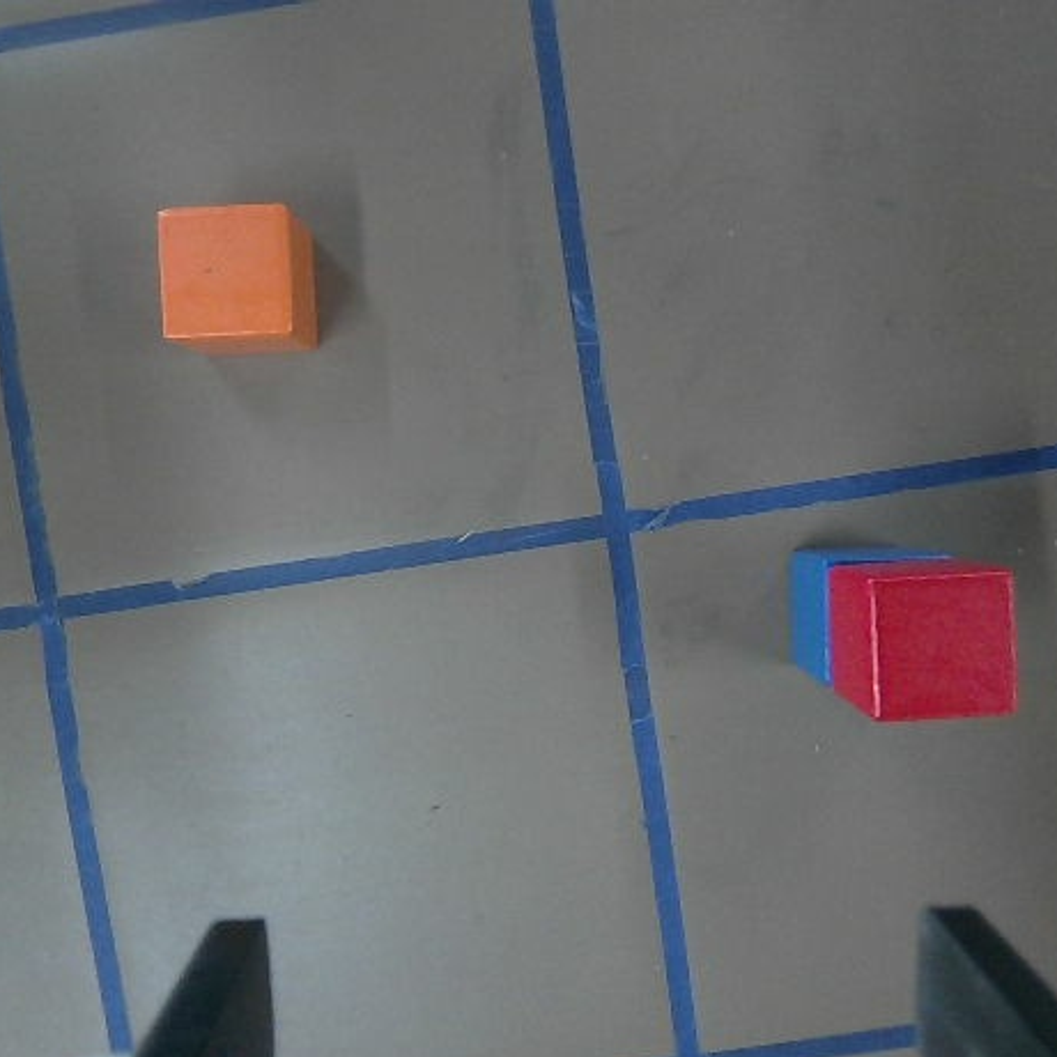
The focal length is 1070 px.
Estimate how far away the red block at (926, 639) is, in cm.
35.3
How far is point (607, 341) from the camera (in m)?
0.447
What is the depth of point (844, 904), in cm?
45.9
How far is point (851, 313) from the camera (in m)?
0.445
